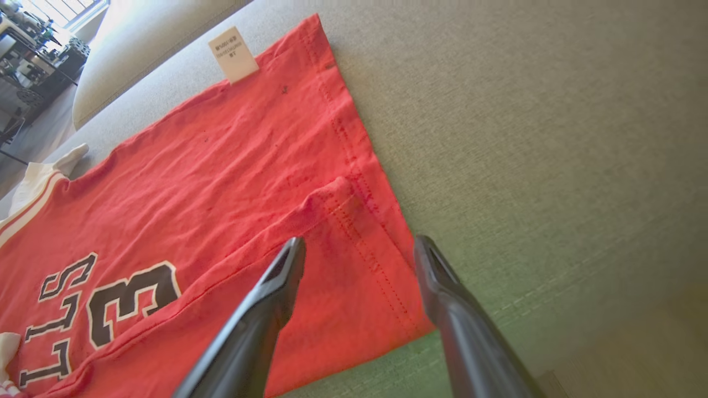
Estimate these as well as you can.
What is the true 3D distance from pixel (x=240, y=270) to pixel (x=95, y=176) (centimetres)? Digits only. Answer: 20.2
How far away from the viewer does pixel (x=510, y=323) sit (centimetres)? Digits only. Answer: 11.6
What's the z-distance of pixel (x=95, y=176) from the camera (centimetres)? Digits only. Answer: 23.3
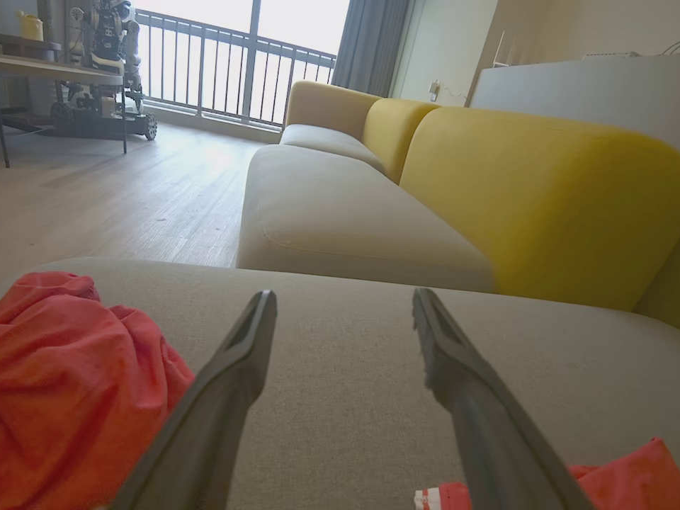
What is the true 3D distance from pixel (x=591, y=23) to pixel (x=113, y=104) (centimetres)? Digits only. Answer: 280.2
How far away from the viewer does pixel (x=525, y=32) sit (centimetres)? Digits only. Answer: 169.5
What's the z-distance of pixel (x=18, y=367) from the camera (centimetres)? Digits only. Answer: 20.0
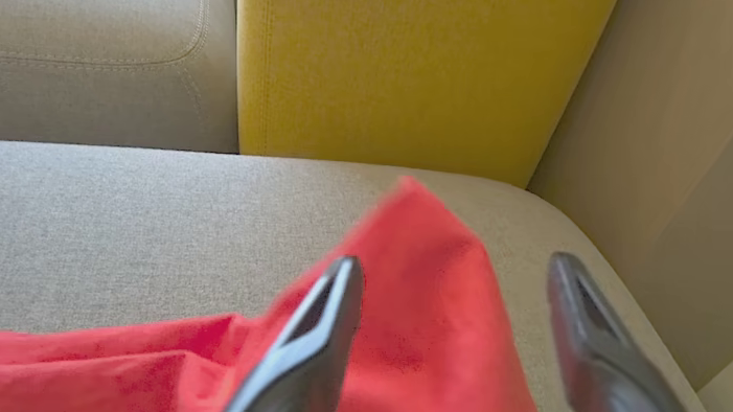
What is the true 3D distance from pixel (x=324, y=90) to pixel (x=48, y=41) (centimetres)? Digits only. Answer: 21.6
How far away from the viewer does pixel (x=324, y=90) sit (centimetres)? Digits only. Answer: 44.2
What's the z-distance of pixel (x=258, y=269) from the camera (centimetres)? Digits only. Answer: 29.8
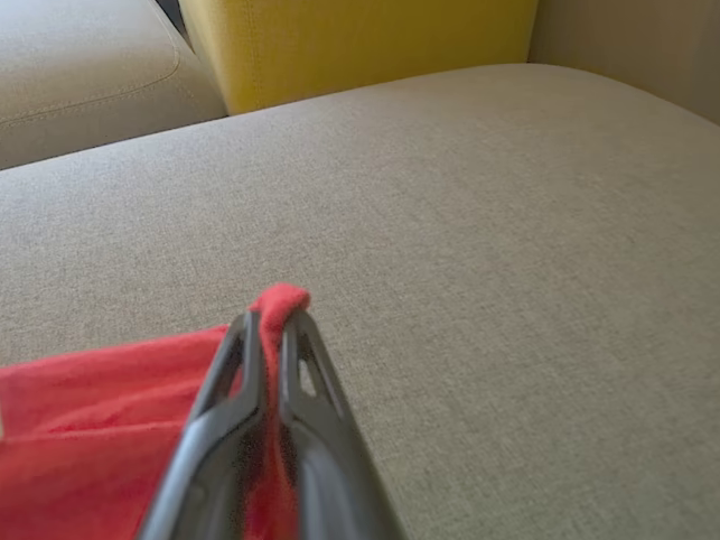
What is the true 3D distance from pixel (x=535, y=472) to pixel (x=206, y=111) (centimetres)? Digits only. Answer: 51.3
How far away from the viewer does pixel (x=207, y=130) sit (centimetres)? Digits only. Answer: 36.9
What's the z-distance of pixel (x=167, y=195) from the camera (centimetres)? Digits only. Answer: 28.5
